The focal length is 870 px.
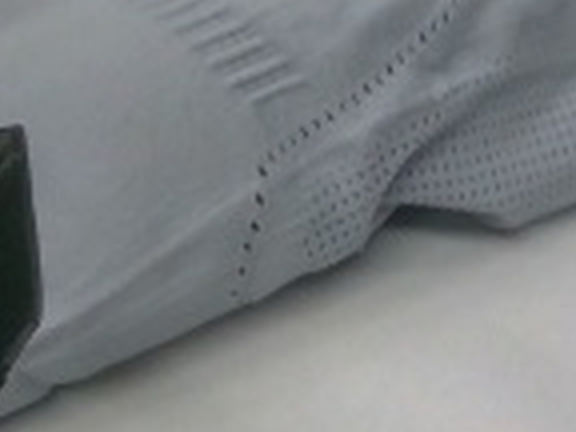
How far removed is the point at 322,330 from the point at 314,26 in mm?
79

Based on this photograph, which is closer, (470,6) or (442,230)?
(470,6)

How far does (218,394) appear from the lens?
0.222m

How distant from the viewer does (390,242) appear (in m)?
0.249

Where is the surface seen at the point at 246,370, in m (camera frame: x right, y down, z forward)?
(-0.010, 0.038, 0.226)

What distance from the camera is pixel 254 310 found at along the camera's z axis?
23.8 centimetres

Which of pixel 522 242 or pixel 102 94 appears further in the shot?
pixel 522 242

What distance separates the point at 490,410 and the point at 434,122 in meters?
0.070

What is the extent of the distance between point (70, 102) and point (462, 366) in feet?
0.373

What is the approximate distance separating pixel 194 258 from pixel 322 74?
2.07 inches

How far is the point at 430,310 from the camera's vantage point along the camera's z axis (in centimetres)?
22.9

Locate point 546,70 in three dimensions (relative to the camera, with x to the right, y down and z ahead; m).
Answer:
(0.069, -0.039, 0.226)

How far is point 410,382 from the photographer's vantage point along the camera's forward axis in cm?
21.6

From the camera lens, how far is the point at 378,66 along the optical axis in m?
0.210

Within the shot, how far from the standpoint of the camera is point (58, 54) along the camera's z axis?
8.40 inches

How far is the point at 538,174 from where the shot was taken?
8.95 inches

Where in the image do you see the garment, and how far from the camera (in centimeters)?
(322, 94), 20.8 centimeters
